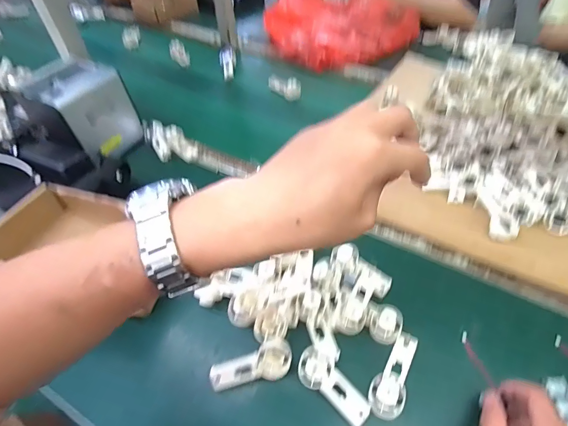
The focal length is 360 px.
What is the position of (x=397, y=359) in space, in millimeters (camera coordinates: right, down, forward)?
(140, 179, 430)

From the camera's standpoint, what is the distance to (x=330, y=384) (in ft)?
1.330

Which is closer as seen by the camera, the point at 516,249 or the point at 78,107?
the point at 516,249

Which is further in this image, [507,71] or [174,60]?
[174,60]

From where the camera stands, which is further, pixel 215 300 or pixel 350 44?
pixel 350 44

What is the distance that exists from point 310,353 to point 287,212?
264 mm

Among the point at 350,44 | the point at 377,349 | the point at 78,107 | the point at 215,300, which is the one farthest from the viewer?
the point at 350,44

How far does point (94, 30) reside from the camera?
134.9 cm

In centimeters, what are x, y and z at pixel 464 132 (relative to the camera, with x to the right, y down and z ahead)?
(32.5, -14.5, 62.2)

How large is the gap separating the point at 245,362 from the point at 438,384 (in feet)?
0.738

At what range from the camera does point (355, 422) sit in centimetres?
38.3

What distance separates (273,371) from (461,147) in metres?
0.476

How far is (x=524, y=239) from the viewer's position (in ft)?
1.652

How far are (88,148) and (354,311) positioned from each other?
0.544 m

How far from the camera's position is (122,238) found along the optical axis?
0.757ft

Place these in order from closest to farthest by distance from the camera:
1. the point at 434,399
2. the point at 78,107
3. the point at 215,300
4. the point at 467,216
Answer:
1. the point at 434,399
2. the point at 215,300
3. the point at 467,216
4. the point at 78,107

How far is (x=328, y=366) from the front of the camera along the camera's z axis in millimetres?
422

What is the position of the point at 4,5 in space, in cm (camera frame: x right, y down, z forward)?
(-102.2, -76.3, 143.5)

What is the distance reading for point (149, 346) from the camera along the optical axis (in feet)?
1.622

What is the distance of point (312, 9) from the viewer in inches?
41.04

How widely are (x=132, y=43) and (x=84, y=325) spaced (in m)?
1.130

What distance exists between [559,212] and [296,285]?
414mm

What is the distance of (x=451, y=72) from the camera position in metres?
0.793
